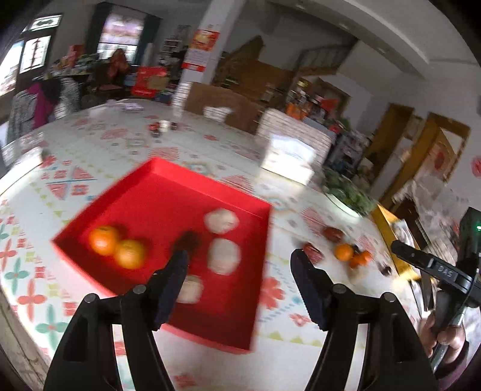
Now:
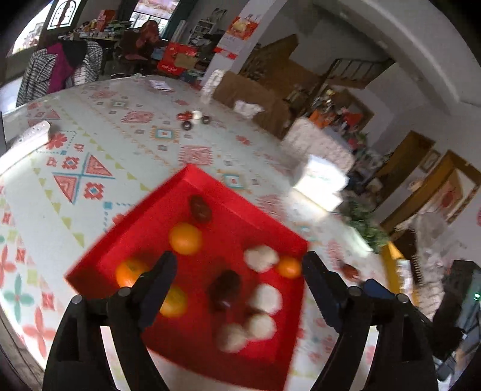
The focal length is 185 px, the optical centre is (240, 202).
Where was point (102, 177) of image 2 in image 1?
[86, 179]
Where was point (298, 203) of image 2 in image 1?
[266, 179]
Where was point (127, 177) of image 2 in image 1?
[106, 177]
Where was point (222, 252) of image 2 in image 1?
[185, 220]
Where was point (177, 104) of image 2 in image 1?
[148, 119]
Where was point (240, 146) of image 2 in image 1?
[207, 142]
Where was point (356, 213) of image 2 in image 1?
[333, 182]
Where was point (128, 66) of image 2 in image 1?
[104, 96]
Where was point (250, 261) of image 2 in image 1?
[211, 224]
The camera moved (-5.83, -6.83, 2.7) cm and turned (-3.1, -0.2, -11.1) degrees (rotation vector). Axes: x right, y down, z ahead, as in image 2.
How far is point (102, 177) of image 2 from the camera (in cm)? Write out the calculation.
In image 1: (86, 179)
Lens distortion: too large to triangulate
Estimated depth ≈ 21.4 cm
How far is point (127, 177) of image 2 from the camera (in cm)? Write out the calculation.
In image 1: (106, 177)
Lens distortion: too large to triangulate
Estimated depth ≈ 23.8 cm
